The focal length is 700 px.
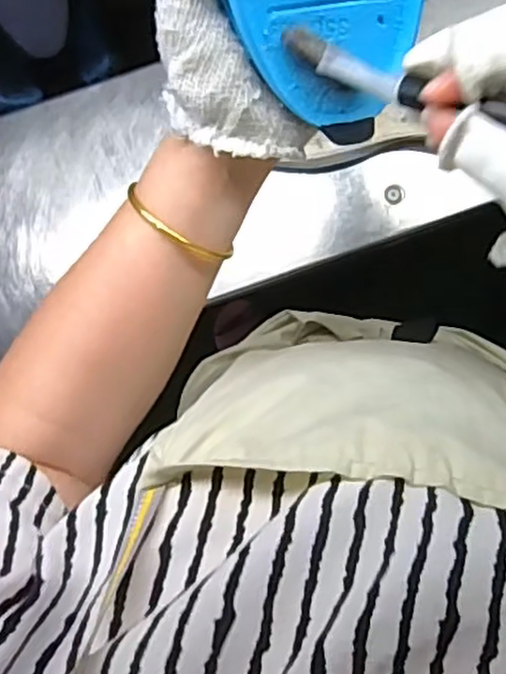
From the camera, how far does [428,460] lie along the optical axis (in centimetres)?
24.6

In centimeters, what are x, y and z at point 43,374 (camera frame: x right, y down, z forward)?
(-9.4, 1.5, 33.7)

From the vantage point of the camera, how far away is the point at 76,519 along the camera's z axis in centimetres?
28.2

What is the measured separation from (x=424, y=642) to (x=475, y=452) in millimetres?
72

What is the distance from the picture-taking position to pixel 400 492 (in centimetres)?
24.0

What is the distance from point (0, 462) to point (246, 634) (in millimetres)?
164

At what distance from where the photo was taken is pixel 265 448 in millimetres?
264

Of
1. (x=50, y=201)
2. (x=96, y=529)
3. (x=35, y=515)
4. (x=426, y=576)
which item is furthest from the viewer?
(x=50, y=201)

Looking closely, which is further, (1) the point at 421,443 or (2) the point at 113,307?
(2) the point at 113,307

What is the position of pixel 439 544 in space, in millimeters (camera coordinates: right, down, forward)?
(58, 62, 217)

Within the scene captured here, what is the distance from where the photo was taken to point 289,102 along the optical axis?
0.309 metres

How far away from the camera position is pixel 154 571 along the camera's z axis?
247 millimetres

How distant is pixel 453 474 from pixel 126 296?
0.173 meters

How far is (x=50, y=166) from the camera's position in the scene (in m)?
0.694

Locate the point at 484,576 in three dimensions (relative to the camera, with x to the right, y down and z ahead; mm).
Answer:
(68, 69, 206)

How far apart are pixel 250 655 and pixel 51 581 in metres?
0.075

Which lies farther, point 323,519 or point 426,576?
point 323,519

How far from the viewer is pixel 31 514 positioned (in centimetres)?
31.5

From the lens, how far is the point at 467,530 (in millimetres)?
220

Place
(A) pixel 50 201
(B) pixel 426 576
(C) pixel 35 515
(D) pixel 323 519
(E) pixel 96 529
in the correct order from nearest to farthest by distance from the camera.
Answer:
1. (B) pixel 426 576
2. (D) pixel 323 519
3. (E) pixel 96 529
4. (C) pixel 35 515
5. (A) pixel 50 201

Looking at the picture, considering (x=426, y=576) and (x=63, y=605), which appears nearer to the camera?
(x=426, y=576)

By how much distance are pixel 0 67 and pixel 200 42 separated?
55.5 cm

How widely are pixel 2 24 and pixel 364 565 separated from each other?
27.84 inches
